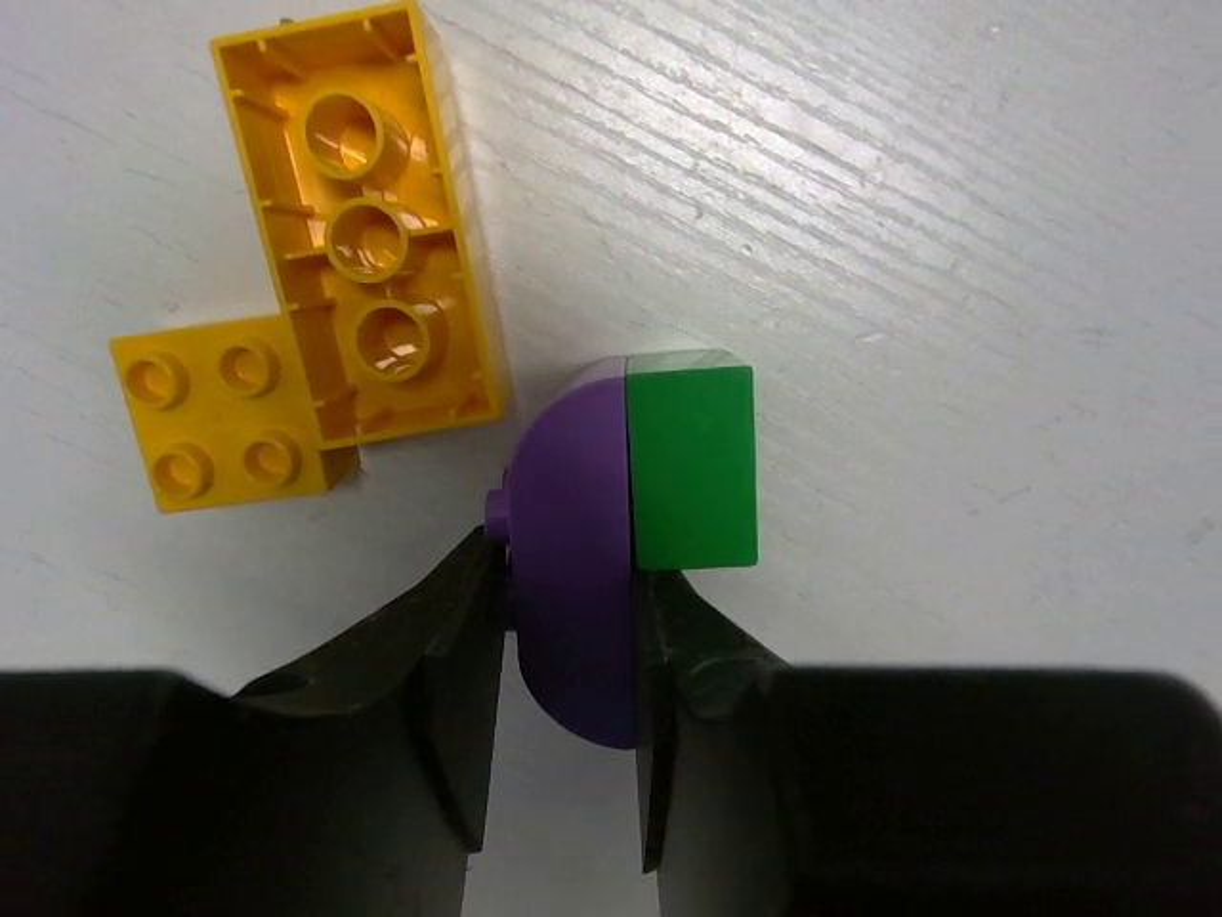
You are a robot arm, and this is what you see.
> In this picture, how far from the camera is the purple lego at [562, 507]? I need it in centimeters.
Looking through the camera, the purple lego at [562, 507] is about 11.9 cm away.
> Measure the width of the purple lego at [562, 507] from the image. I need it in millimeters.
Side to side, the width of the purple lego at [562, 507] is about 19 mm.
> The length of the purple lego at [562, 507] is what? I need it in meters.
End to end, the purple lego at [562, 507] spans about 0.055 m.
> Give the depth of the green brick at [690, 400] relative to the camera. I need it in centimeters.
The distance between the lens and the green brick at [690, 400] is 11.4 cm.
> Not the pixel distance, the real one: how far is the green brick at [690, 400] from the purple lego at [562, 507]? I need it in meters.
Between the green brick at [690, 400] and the purple lego at [562, 507], the distance is 0.026 m.
